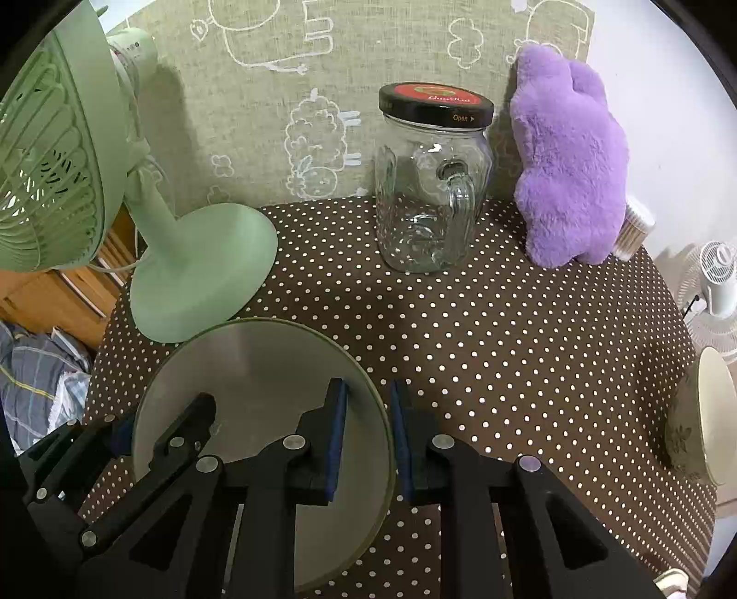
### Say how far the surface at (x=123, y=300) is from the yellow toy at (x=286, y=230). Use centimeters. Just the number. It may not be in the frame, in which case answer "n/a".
n/a

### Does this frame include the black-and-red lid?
yes

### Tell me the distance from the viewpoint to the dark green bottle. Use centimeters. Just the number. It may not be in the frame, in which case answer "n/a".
n/a

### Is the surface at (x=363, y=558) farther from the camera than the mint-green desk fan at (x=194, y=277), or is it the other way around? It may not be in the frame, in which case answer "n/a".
mint-green desk fan at (x=194, y=277)

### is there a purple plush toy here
yes

